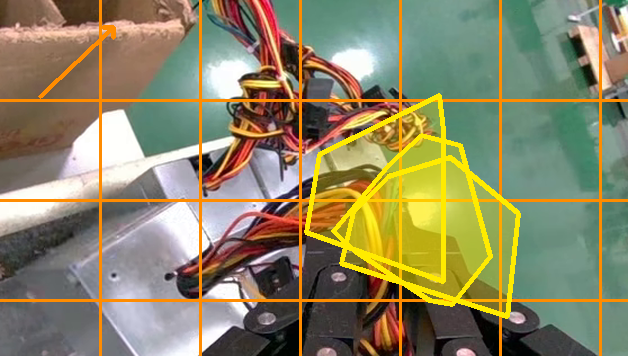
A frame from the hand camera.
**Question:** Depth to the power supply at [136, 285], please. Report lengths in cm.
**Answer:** 31.4 centimeters.

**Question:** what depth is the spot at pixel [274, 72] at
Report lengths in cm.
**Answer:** 33.0 centimeters.

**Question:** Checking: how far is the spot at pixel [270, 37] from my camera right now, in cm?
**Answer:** 32.1 centimeters.

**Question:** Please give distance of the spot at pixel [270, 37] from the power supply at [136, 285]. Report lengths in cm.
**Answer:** 17.9 centimeters.

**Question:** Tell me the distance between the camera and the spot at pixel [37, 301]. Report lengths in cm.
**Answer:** 38.8 centimeters.

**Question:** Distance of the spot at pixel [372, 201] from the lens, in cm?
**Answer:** 15.8 centimeters.

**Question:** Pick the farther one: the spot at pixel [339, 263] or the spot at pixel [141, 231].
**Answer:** The spot at pixel [141, 231].

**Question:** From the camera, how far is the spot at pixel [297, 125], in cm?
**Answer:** 34.5 centimeters.

